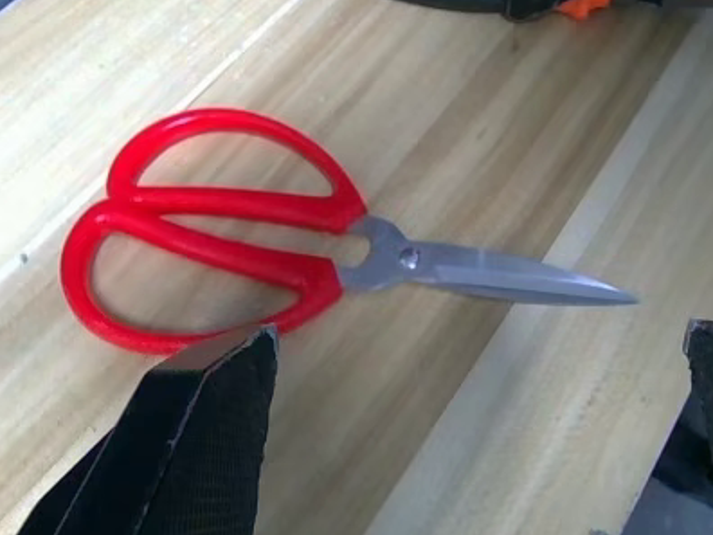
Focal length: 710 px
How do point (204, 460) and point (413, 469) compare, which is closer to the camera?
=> point (204, 460)
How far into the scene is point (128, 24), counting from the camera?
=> 295mm
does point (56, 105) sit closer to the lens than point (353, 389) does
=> no
